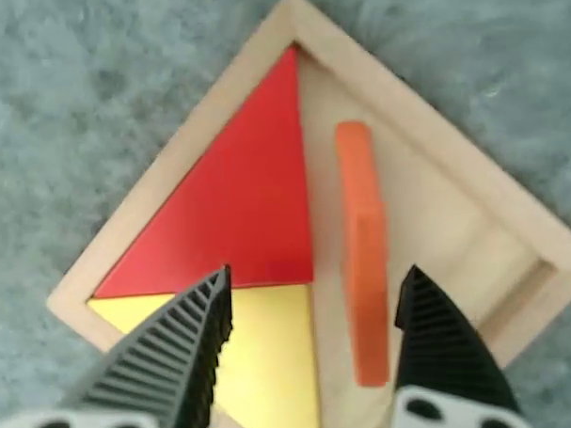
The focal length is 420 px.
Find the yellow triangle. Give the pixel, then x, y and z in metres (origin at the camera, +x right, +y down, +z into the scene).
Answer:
(261, 358), at (-0.007, 0.045, 0.132)

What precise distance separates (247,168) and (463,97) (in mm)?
68

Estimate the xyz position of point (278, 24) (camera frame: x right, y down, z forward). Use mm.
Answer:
(-2, -52, 118)

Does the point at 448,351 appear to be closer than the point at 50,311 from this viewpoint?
Yes

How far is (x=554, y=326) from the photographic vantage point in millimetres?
138

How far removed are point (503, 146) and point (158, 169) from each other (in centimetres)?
10.4

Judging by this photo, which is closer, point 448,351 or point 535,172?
point 448,351

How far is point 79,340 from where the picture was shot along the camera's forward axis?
14.2cm

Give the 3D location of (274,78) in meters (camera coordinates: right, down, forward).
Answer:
(-0.003, -0.038, 0.119)

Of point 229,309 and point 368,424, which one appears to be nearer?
point 229,309

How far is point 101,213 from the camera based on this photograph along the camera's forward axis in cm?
13.5

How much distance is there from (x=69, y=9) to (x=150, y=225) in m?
0.07

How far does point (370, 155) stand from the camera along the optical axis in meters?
0.12

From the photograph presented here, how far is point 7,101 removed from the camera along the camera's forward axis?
13.1 centimetres

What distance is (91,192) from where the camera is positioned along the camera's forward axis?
13.4 centimetres

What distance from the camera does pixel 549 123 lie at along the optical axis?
0.13 metres

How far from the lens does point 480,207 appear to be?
0.426ft

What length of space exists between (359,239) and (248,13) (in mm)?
75

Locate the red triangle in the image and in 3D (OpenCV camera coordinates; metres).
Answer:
[239,207], at (-0.013, -0.002, 0.124)
